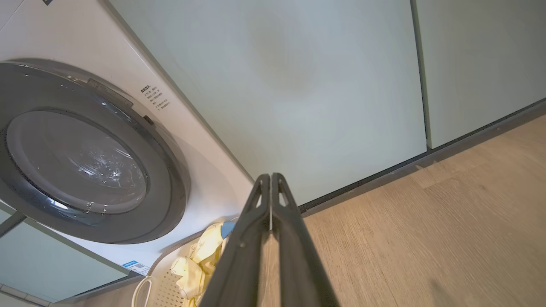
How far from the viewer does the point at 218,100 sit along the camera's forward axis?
391 mm

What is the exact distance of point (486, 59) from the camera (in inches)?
15.35

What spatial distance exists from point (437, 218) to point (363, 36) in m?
0.429

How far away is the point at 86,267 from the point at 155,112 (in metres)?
0.712

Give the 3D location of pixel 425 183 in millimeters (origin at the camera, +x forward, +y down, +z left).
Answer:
(538, 81, -404)

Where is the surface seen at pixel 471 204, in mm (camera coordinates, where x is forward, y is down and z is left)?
(449, 114, -446)

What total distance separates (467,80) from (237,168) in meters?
0.526

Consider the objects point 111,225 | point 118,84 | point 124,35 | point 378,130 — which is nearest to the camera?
point 124,35

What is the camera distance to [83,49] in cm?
31.8

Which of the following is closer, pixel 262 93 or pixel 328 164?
pixel 262 93

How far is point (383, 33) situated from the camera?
1.156 feet

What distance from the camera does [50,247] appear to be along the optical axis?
0.622 meters

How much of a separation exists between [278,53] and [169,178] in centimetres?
32.9

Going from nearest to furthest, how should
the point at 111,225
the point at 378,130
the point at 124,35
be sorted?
the point at 124,35 → the point at 378,130 → the point at 111,225

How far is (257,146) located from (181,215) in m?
0.254

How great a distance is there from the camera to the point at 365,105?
0.427 meters

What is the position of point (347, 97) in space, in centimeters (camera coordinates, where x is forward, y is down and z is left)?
(41.3, -11.2, -15.0)

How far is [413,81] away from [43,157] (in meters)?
0.828

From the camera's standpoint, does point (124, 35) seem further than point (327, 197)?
No

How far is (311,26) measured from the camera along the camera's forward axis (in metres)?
0.336

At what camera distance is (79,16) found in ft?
0.961

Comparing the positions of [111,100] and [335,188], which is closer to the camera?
[111,100]

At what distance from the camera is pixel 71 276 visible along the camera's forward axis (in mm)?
731
